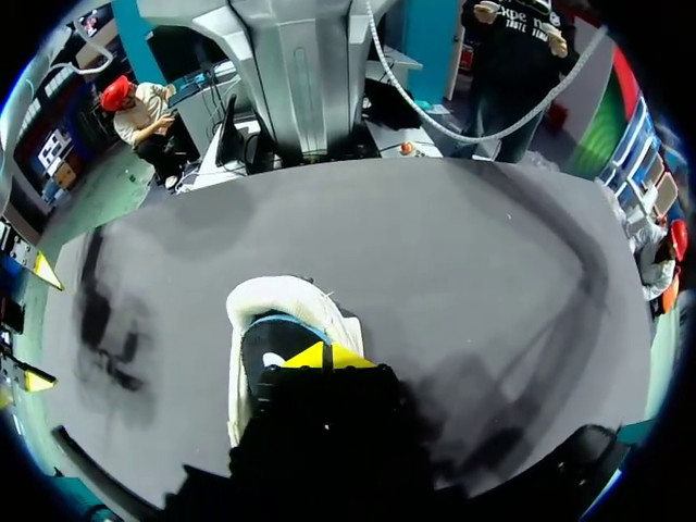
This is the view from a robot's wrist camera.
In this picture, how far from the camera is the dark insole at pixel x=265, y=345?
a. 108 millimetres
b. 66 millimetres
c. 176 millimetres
a. 108 millimetres
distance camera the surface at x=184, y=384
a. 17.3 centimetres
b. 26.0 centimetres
a. 17.3 centimetres
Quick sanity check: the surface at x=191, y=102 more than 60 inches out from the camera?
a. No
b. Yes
a. No
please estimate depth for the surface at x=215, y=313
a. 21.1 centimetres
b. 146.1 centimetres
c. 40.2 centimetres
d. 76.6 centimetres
a. 21.1 centimetres
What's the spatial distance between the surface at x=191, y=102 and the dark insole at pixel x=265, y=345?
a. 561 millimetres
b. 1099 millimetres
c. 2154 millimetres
b. 1099 millimetres
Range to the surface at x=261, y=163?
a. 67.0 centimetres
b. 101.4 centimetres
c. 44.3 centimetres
a. 67.0 centimetres
